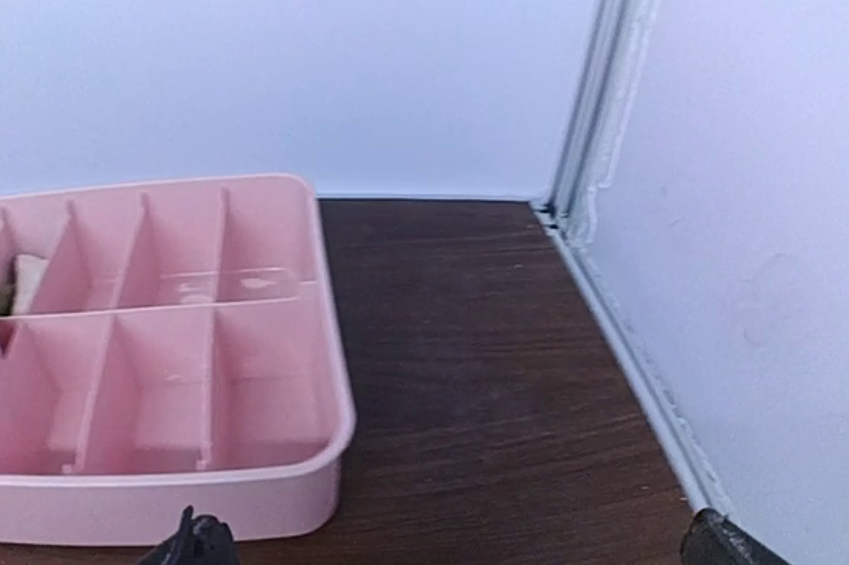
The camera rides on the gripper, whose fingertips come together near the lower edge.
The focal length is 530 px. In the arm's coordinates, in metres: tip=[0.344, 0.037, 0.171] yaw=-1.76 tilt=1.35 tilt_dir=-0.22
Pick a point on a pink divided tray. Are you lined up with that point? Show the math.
Pink divided tray: at (169, 377)
Spot straight below the gripper: below the image
Offset right in the image ≈ -0.156 m
Offset up in the image ≈ 0.150 m
Image right, in the arm's axes = (cos(yaw), sin(yaw)) = (cos(-1.76), sin(-1.76)) = (-0.188, -0.982)
Image up, in the arm's axes = (-sin(yaw), cos(yaw)) = (0.982, -0.188)
Move = offset right · image right + offset up · image up = -0.156 · (-0.188, -0.982) + 0.150 · (0.982, -0.188) = (0.177, 0.125) m
Goal = tip + move = (0.344, 0.037) + (0.177, 0.125) = (0.521, 0.162) m
Distance to move = √(0.177² + 0.125²) = 0.217 m
Lined up (within 0.02 m)? 0.217 ≥ 0.02, so no
